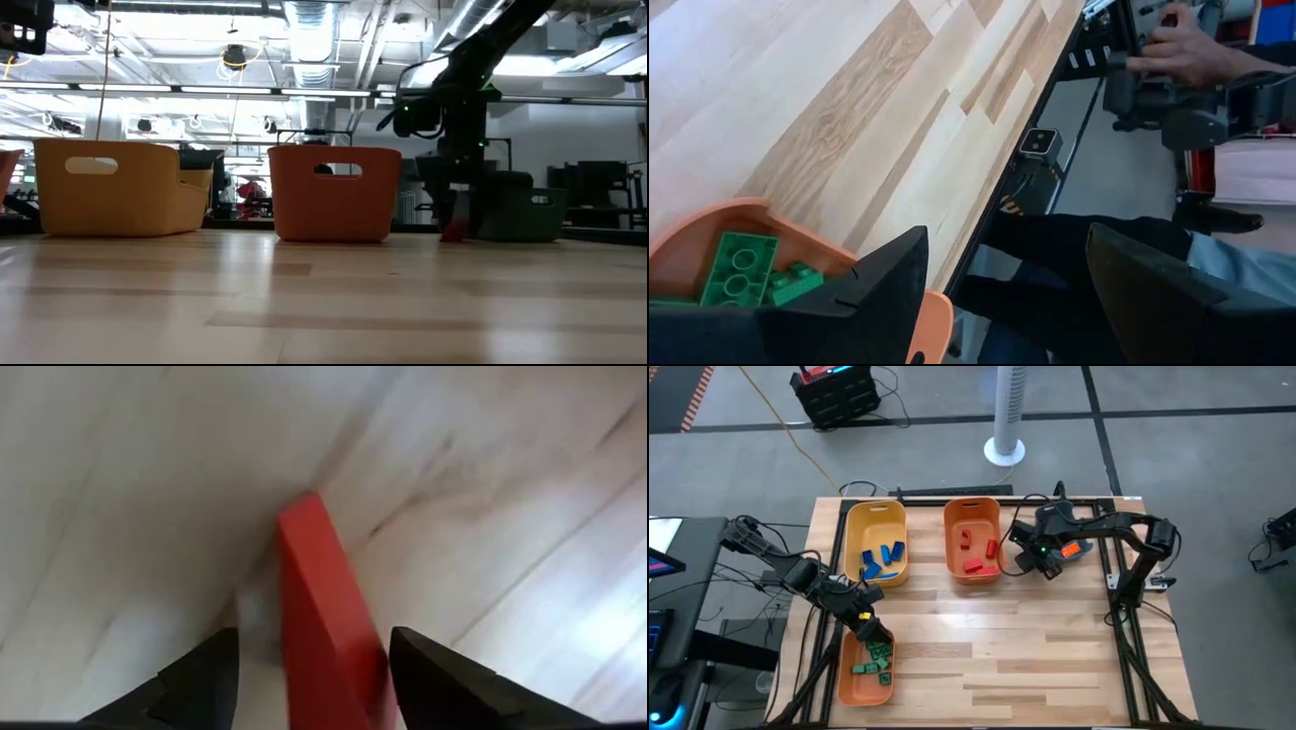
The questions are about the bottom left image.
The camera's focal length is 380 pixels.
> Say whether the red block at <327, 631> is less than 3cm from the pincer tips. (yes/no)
Yes
